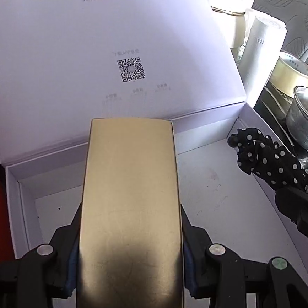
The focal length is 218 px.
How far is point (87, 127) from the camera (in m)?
0.152
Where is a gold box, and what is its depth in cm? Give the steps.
Pixel: (130, 213)
Opposite edges: (80, 220), (181, 220)
Apparent size = 181 - 80 = 101 px
Real size ≈ 4.4 cm
Depth = focal length * real size / apparent size = 218 * 4.4 / 101 = 9.5 cm
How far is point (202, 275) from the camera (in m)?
0.068
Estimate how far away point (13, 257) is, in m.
0.143
